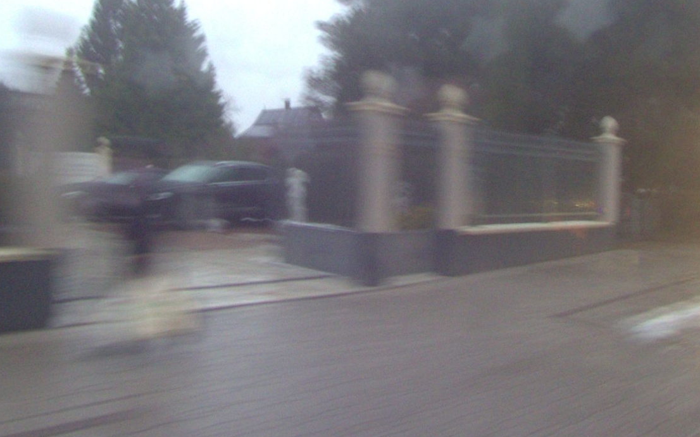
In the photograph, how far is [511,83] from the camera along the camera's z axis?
479 inches

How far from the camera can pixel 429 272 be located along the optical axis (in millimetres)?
9646

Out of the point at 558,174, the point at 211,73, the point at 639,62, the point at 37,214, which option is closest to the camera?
the point at 37,214

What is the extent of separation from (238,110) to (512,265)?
69.6m

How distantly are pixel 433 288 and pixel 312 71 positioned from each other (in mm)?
13946

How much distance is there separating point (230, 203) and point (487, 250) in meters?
7.46

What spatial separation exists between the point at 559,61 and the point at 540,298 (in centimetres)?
989

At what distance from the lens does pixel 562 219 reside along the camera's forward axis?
1386 centimetres

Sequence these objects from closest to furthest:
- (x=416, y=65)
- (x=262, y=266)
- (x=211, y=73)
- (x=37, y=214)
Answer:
(x=37, y=214)
(x=262, y=266)
(x=416, y=65)
(x=211, y=73)

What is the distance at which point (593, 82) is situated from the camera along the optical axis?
15.8m

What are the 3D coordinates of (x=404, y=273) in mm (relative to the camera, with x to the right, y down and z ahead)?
(759, 736, 8938)

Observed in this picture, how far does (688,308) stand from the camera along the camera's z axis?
784 centimetres

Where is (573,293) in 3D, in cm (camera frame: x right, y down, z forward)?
(291, 93, 847)

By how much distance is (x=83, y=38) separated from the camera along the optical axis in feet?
18.1

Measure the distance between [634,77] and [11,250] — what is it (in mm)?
14453

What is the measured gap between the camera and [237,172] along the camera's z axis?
15778mm

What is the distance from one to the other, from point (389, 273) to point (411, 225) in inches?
104

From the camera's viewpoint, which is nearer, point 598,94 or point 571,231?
point 571,231

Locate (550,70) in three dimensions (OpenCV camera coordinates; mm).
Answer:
(5274, -3778, 16863)

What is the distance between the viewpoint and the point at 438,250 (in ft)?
31.1

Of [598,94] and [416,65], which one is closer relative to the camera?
[598,94]

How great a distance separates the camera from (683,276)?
10.3 metres

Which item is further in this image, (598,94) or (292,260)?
(598,94)
